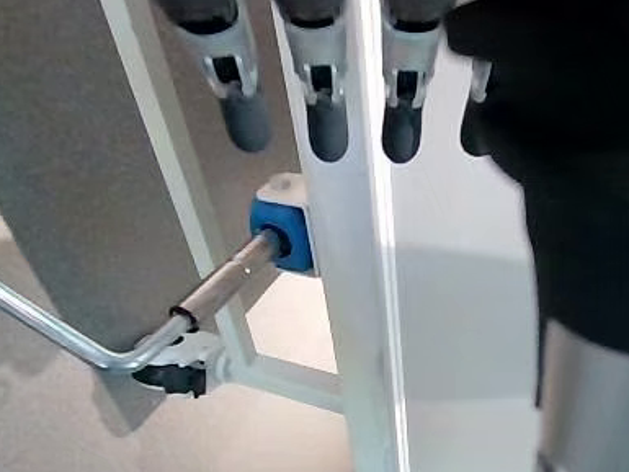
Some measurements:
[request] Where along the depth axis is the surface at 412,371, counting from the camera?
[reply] 290 millimetres
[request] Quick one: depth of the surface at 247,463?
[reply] 901 millimetres
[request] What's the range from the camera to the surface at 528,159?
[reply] 61 millimetres
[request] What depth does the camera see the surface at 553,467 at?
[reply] 79 millimetres
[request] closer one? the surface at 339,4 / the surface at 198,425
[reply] the surface at 339,4
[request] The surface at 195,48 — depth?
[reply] 135 millimetres
